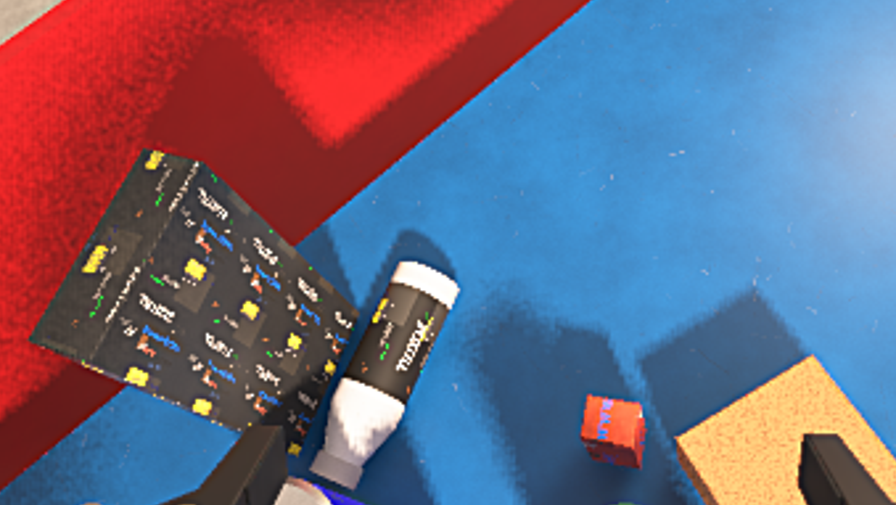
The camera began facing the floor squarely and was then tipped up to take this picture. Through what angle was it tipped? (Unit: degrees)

30

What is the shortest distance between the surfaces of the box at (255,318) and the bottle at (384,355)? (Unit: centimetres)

2.0

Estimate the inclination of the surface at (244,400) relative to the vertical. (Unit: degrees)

0

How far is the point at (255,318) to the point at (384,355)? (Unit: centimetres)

8.6

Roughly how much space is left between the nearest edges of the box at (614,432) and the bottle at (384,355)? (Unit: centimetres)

11.5

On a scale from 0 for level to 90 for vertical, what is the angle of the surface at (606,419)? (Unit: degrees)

0

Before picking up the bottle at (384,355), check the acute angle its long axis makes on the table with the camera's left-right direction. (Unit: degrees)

65

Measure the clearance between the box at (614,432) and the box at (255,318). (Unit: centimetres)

18.2

